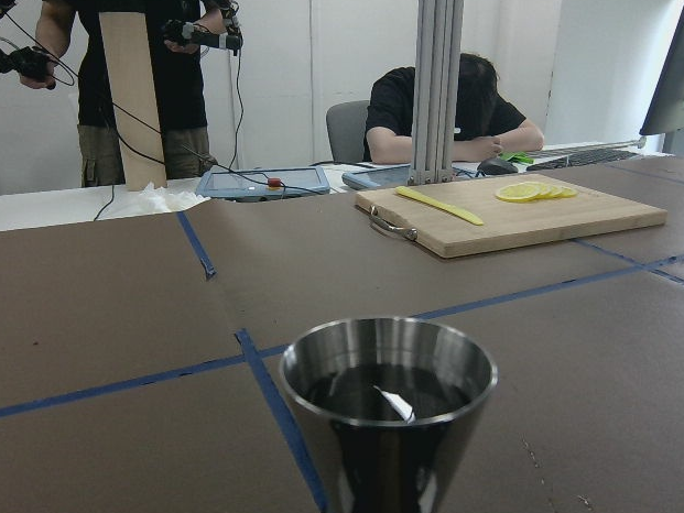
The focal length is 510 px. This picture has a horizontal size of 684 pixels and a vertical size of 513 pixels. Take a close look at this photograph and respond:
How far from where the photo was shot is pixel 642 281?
485 millimetres

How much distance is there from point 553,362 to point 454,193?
400mm

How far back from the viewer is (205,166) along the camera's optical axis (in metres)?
1.676

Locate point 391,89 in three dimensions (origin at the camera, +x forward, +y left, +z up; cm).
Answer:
(162.6, -15.7, 52.9)

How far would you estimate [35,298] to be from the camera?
0.456 metres

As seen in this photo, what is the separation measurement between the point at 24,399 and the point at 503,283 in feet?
1.291

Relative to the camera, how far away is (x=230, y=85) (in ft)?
8.151

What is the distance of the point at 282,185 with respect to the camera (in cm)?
111.7

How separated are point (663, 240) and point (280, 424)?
51.8 cm

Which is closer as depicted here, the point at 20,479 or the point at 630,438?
the point at 20,479

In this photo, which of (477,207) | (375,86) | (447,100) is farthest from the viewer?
(375,86)

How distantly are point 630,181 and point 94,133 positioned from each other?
4.482ft

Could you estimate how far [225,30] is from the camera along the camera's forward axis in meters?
1.292

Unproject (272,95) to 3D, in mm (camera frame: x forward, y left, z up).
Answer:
(2588, 350, 814)

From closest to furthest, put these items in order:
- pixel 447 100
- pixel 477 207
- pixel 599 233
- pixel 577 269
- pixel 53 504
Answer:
pixel 53 504 < pixel 577 269 < pixel 599 233 < pixel 477 207 < pixel 447 100

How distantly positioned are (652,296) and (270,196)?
795 millimetres

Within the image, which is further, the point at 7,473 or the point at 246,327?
the point at 246,327

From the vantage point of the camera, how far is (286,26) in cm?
250.4

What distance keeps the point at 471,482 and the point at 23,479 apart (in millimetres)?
228

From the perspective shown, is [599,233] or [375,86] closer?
[599,233]

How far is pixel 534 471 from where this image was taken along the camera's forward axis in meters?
0.264

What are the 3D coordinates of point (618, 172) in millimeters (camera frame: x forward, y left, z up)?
(942, -508, 155)

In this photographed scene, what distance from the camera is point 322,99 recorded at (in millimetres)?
2704
